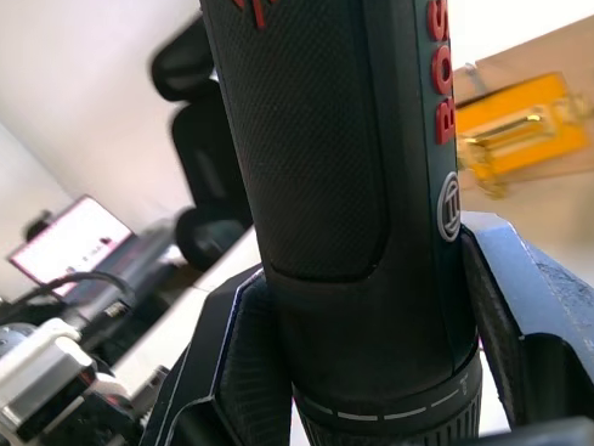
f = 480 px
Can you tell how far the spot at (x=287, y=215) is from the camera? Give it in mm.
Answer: About 68 millimeters.
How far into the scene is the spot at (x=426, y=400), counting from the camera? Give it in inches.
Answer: Close to 3.0 inches.
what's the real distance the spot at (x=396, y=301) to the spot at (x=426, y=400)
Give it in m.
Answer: ~0.021 meters
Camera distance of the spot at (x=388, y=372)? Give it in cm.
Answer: Close to 7.5 centimeters.
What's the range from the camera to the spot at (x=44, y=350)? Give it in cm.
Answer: That's 25.8 centimeters.
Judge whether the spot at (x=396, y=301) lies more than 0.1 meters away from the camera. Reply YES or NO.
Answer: NO.
